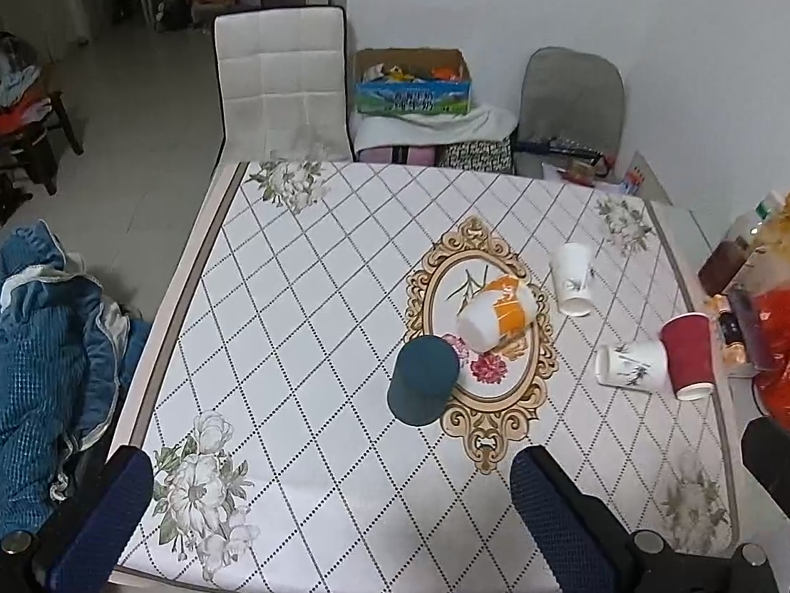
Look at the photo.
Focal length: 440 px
With the teal cup at x=423, y=379 as the goal, is the required motion of the upside-down red cup at x=689, y=355 to the left or to the right in the image? Left
Which direction, right or left, would a robot push the orange-and-white cup at x=498, y=312 to get it to the white chair at x=281, y=79? Left
In this photo, which way must the grey chair at x=570, y=108 travel vertically to reach the white cup at x=573, y=279: up or down? Down
Judging by depth from the camera, is the grey chair at x=570, y=108 farther or closer than the orange-and-white cup at x=498, y=312? Farther
